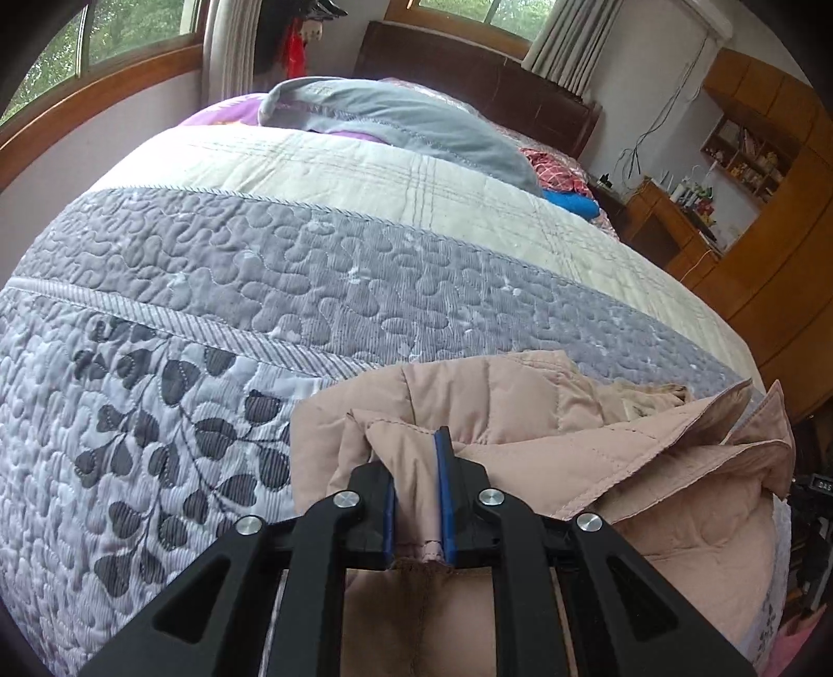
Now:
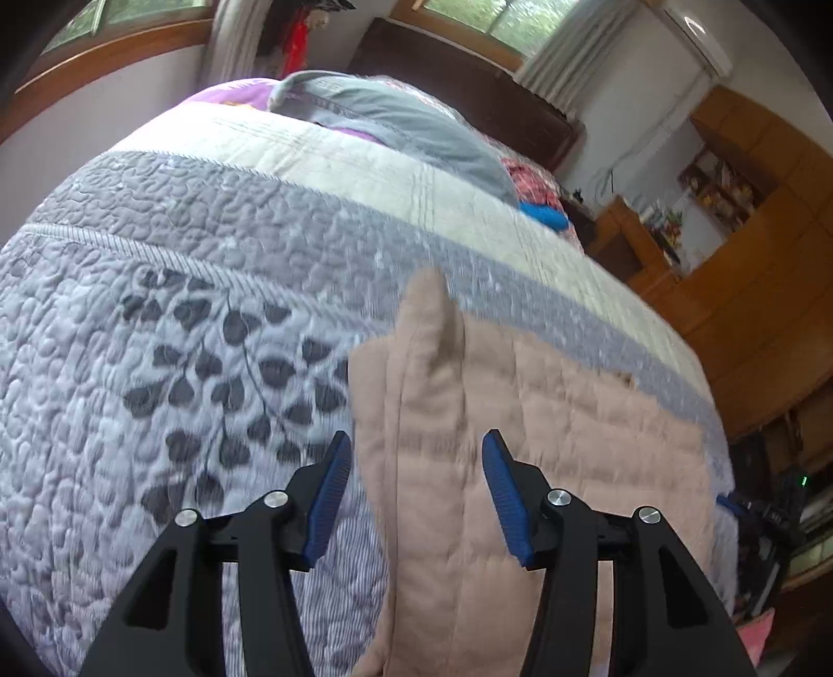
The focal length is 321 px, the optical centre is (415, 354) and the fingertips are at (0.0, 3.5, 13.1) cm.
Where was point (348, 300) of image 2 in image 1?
[308, 333]
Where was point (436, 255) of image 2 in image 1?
[432, 260]
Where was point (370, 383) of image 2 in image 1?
[318, 439]
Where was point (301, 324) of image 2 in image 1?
[246, 373]
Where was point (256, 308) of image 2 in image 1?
[196, 355]
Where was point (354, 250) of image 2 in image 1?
[323, 266]
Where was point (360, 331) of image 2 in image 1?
[321, 374]
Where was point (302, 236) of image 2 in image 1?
[258, 258]
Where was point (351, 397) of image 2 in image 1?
[292, 458]
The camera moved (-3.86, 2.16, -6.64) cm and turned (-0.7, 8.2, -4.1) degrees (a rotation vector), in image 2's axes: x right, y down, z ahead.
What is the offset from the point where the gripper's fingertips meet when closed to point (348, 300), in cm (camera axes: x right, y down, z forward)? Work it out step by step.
In image 1: (308, 333)
Lens distortion: small
Without the rotation = (308, 333) rotated by (0.7, -8.2, 4.1) degrees = (256, 318)
Parallax in x = 256 − 348 = -92 px
Pixels from centre = 256 − 415 = -159 px
Depth = (focal length × move right − pixels from centre × move ahead) ÷ parallax = (321 × (-3.86) − (-159) × (-6.64)) ÷ (-92) = (-1239.06 − 1055.76) ÷ (-92) = -2294.82 ÷ (-92) = 24.9 cm
Right of the camera ≈ -5.4 cm
Down from the camera ≈ -4.3 cm
Offset = (right, down, depth) − fingertips = (-5.4, -4.3, 24.9) − (0.0, 3.5, 13.1) = (-5.4, -7.8, 11.8) cm
Would closing now pinch that exact spot? no
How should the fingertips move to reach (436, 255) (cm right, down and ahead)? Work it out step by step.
In image 1: (432, 260)
Lens distortion: small
Without the rotation = (432, 260) rotated by (0.7, -8.2, 4.1) degrees = (393, 255)
Parallax in x = 393 − 436 = -43 px
Pixels from centre = 393 − 415 = -22 px
Depth = (focal length × move right − pixels from centre × move ahead) ÷ parallax = (321 × (-3.86) − (-22) × (-6.64)) ÷ (-43) = (-1239.06 − 146.08) ÷ (-43) = -1385.14 ÷ (-43) = 32.2 cm
Right of the camera ≈ 2.2 cm
Down from the camera ≈ -10.3 cm
Offset = (right, down, depth) − fingertips = (2.2, -10.3, 32.2) − (0.0, 3.5, 13.1) = (2.2, -13.8, 19.1) cm
Would closing now pinch that exact spot? no
